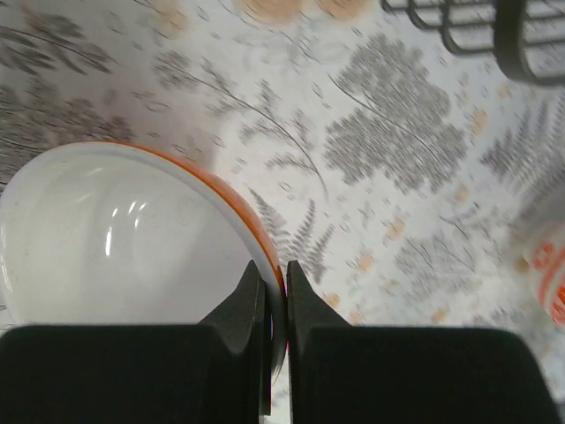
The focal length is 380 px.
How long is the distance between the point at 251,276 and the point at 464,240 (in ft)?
0.887

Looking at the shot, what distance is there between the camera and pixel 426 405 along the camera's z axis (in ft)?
0.095

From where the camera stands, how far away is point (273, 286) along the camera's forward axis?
11.2cm

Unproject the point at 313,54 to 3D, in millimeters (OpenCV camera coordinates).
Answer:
(17, -85, 204)

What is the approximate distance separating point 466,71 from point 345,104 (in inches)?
3.59

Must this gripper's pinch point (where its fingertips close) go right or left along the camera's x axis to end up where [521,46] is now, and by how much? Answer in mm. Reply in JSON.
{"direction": "right", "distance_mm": 70}

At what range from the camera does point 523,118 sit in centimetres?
28.9

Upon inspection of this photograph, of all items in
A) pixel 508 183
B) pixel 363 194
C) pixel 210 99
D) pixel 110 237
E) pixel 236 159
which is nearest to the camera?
pixel 110 237

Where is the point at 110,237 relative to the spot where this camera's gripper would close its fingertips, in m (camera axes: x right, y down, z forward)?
(-0.073, -0.009, 0.015)

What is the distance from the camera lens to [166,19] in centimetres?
17.2

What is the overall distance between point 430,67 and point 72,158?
208 mm

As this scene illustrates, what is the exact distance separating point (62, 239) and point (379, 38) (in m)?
0.191

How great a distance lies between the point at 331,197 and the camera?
0.827 ft

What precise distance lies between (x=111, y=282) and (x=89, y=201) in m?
0.038

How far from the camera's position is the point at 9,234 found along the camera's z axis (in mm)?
142

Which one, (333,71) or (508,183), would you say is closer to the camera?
(333,71)

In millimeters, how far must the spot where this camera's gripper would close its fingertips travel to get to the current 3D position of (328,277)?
144

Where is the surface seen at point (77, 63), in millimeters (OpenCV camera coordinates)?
(-90, -65, 166)

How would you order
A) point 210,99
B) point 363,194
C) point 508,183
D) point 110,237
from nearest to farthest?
point 110,237 < point 210,99 < point 363,194 < point 508,183

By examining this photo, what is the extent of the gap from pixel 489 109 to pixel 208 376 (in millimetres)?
297

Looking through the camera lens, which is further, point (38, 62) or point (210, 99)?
point (210, 99)

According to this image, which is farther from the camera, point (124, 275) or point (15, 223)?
point (124, 275)

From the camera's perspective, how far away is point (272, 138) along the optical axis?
0.713 ft

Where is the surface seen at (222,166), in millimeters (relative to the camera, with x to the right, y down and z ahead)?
(-33, -25, 213)

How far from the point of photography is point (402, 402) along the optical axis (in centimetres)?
2.9

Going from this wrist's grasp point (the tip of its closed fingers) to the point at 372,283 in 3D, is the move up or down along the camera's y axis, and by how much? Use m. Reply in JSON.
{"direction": "down", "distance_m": 0.038}

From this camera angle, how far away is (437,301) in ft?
1.165
